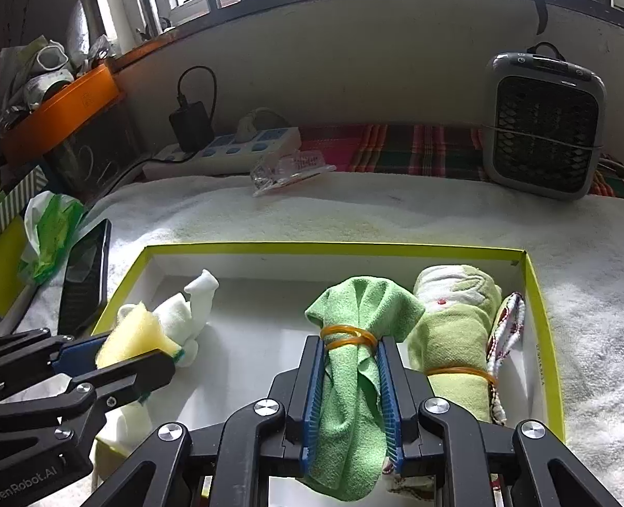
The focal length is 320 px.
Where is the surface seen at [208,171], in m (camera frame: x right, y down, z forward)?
(-0.135, -0.106, 0.390)

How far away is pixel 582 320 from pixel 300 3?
460mm

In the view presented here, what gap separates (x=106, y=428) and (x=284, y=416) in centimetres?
17.9

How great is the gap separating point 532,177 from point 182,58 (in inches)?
20.93

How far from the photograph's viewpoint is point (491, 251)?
6.37 inches

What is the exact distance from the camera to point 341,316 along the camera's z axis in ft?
0.39

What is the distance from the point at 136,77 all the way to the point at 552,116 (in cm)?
65.1

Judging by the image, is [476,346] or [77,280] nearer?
[476,346]

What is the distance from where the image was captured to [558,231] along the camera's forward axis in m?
0.20

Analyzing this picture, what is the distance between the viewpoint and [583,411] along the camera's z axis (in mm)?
109

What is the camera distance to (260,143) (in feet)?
1.24

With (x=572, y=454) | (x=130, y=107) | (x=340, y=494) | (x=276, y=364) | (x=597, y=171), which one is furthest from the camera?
(x=130, y=107)

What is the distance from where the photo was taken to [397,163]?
33.1 centimetres

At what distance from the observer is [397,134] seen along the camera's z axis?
38.1cm

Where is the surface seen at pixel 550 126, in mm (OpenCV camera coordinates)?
(197, -111, 196)

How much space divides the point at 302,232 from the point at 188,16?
1.855 ft

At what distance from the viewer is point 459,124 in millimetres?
374

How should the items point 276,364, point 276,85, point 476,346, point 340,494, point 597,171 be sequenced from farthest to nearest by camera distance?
point 276,85, point 597,171, point 276,364, point 476,346, point 340,494

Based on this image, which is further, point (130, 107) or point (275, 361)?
point (130, 107)

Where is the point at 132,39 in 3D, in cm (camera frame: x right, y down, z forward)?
(-40.0, -45.9, 48.9)

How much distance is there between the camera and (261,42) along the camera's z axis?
0.38m

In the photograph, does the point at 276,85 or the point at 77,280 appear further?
the point at 276,85

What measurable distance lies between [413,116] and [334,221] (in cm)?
24.7
